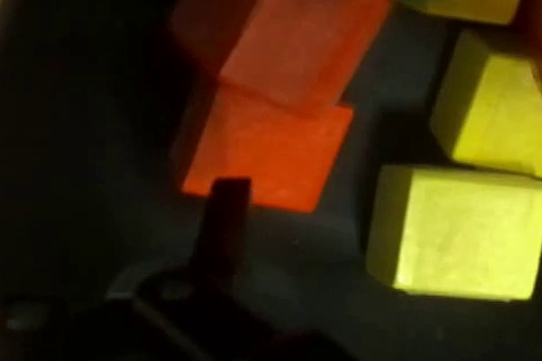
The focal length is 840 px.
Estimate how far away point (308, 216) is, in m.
0.206
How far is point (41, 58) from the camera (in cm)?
13.6
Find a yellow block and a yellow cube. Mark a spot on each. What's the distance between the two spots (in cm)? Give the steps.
Yellow block: at (499, 133), depth ≈ 18.4 cm
Yellow cube: at (458, 221), depth ≈ 18.7 cm
Offset across the image ≈ 2.1 cm
Depth offset = 18.7 - 18.4 = 0.3 cm
Total distance = √(offset across the image² + depth offset²) = √(2.1² + 0.3²) = 2.1 cm
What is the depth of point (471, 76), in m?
0.181
